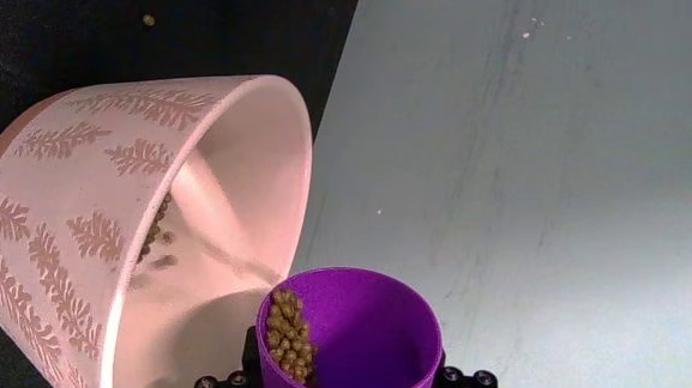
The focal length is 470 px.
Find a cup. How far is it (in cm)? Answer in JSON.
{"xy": [131, 225], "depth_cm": 11.2}
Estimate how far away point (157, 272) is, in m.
0.225
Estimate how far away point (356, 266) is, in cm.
73.9
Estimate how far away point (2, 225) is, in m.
0.135
